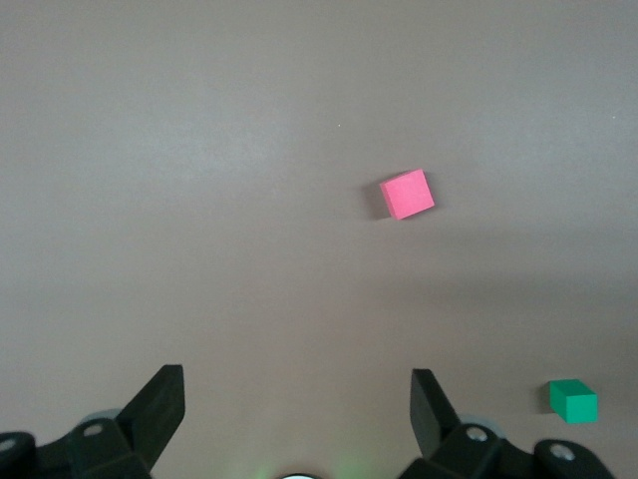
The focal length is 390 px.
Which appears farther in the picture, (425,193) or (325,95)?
(325,95)

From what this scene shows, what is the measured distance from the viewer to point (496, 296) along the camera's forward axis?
65.4 centimetres

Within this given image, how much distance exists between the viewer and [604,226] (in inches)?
24.85

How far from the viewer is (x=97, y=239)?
65.8 centimetres

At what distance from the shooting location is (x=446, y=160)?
2.043 feet

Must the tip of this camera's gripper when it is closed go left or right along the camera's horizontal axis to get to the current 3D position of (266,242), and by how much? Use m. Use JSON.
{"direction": "left", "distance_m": 0.083}

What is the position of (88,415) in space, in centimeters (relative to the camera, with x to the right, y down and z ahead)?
(-43.4, 31.9, 71.0)

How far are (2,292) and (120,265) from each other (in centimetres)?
22.1

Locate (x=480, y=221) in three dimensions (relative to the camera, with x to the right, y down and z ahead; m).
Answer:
(0.262, -0.038, 0.636)

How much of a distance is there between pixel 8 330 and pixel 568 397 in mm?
976

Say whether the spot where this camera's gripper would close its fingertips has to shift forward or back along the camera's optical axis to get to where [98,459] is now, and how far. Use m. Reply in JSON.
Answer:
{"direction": "back", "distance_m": 0.069}

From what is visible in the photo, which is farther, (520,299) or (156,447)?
(520,299)

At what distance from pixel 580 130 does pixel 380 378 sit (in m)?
0.526

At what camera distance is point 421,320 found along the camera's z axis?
2.181ft

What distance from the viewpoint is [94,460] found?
0.311 ft

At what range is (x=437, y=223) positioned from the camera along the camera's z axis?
0.639m

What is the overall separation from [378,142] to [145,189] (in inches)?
15.50

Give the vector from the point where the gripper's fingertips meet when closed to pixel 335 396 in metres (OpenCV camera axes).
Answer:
(0.034, 0.212, 0.527)

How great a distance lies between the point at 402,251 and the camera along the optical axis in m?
0.648

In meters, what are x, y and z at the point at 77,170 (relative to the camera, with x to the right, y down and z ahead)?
(-0.410, -0.123, 0.641)

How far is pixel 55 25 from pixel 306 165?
45.3cm

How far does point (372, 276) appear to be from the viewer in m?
0.655

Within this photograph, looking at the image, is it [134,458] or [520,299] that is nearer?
[134,458]

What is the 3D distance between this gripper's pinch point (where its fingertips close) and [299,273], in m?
0.495

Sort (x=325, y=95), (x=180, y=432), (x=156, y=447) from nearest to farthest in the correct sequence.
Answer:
(x=156, y=447)
(x=325, y=95)
(x=180, y=432)

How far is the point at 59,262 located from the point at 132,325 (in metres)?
0.165

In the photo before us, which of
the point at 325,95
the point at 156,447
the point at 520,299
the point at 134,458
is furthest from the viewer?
the point at 520,299
